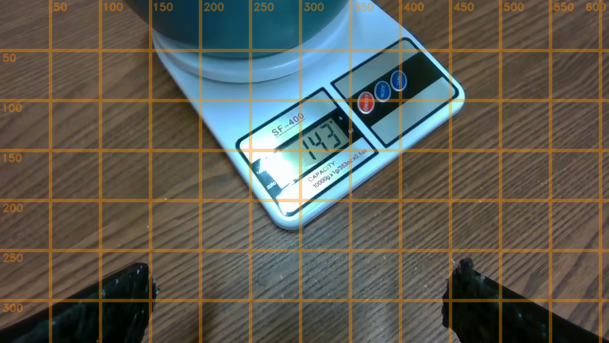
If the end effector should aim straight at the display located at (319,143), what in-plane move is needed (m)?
Move the gripper 0.008 metres to the right and 0.006 metres up.
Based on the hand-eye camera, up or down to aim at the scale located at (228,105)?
Up, in the image.
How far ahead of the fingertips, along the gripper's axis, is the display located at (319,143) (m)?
Roughly 0.103 metres ahead of the tips.
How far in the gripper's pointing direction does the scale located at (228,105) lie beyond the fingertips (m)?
0.122 metres more.
